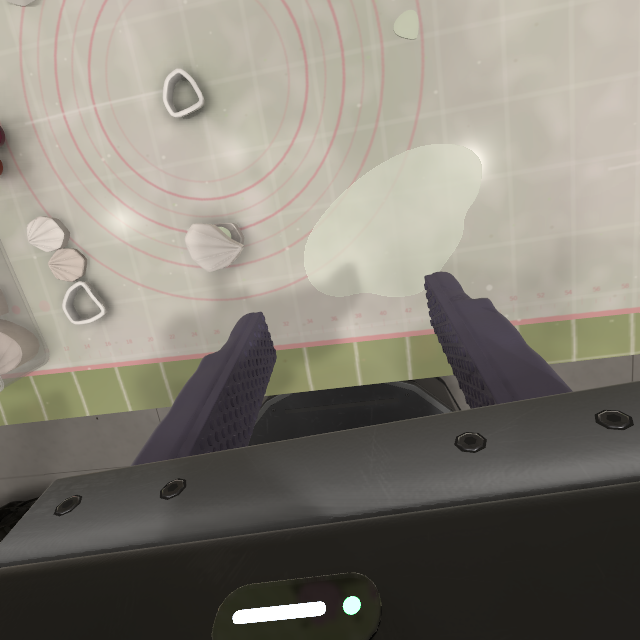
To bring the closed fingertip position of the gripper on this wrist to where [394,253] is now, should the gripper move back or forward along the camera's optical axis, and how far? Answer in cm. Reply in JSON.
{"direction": "forward", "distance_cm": 13.6}

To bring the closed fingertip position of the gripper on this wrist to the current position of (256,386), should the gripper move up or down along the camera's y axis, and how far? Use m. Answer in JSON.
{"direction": "down", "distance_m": 0.026}

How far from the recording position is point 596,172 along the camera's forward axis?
29.5 centimetres

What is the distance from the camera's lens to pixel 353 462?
68 millimetres

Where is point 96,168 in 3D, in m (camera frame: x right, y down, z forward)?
(-0.174, -0.118, 0.327)

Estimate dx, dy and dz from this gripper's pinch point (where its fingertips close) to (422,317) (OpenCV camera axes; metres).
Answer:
(0.070, -0.001, 0.149)

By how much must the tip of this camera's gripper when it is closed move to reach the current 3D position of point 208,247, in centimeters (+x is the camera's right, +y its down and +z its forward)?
(-9.3, -5.2, 12.2)

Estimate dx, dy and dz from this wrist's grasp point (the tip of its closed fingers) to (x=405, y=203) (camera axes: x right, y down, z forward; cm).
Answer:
(5.2, -8.6, 12.6)

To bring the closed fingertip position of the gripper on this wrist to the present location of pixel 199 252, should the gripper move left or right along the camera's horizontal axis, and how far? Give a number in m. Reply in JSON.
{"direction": "left", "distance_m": 0.101}

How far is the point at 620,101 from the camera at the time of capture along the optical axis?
28.2cm

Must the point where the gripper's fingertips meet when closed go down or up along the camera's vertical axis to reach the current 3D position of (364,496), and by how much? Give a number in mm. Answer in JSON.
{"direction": "down", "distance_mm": 26}

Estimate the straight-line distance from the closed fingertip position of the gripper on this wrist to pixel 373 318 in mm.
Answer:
156

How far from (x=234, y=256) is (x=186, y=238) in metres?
0.038

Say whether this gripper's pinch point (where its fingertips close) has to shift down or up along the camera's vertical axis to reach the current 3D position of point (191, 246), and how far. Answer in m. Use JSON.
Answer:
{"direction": "up", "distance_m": 0.053}

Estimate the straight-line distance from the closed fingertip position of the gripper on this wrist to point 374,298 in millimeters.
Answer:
153

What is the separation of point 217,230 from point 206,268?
1.16 inches

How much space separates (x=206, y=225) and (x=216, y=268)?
1.25 inches

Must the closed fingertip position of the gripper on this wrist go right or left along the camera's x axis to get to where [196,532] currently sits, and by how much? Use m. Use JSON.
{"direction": "left", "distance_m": 0.030}

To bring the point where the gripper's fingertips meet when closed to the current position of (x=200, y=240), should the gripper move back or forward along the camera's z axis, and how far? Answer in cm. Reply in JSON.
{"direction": "forward", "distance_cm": 12.2}

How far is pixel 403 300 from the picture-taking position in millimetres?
332
